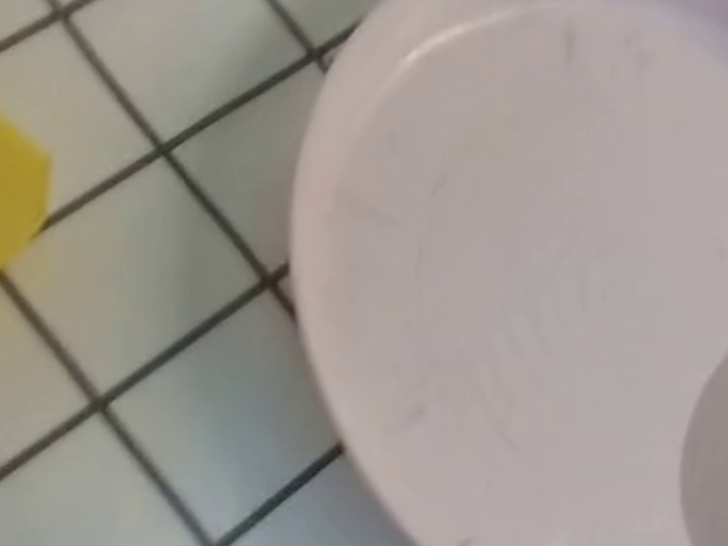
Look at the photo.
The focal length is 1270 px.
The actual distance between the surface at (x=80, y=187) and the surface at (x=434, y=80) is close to 94 millimetres.
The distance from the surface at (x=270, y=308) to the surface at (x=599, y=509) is 89 millimetres.
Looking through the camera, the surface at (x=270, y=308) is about 297 millimetres away.
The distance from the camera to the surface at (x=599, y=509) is 292 millimetres.
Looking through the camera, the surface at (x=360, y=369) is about 288 millimetres away.
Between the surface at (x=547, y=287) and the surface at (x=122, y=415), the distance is 108 millimetres.
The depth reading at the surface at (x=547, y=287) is 313 millimetres.
